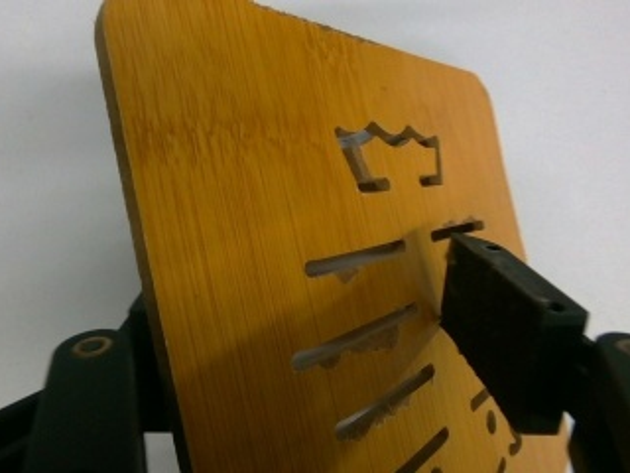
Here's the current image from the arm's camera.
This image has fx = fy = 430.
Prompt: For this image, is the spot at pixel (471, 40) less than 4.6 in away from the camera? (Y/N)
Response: N

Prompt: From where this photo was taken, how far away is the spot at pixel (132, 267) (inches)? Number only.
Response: 5.3

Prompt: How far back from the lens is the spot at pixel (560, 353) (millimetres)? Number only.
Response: 72

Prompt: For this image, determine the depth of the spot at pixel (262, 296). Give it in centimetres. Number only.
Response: 7.2

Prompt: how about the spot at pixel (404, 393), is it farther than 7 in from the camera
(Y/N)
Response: N

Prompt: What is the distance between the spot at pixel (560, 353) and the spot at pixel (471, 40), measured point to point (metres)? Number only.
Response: 0.136

